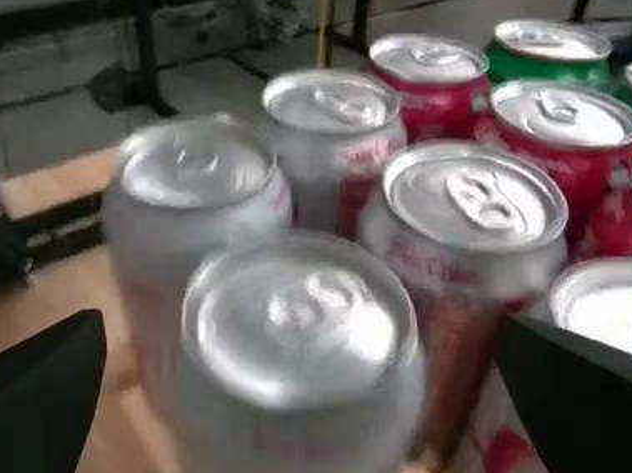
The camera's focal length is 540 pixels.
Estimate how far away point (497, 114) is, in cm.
20.5
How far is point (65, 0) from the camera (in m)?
0.825
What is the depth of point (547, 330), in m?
0.095
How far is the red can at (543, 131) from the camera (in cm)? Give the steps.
Physical size ≈ 5.6 cm
Edges: (493, 93), (609, 183)
Apparent size = √((609 - 493)² + (183 - 93)²) = 147 px
Distance = focal length · physical size / apparent size = 540 · 5.6 / 147 = 20.6 cm
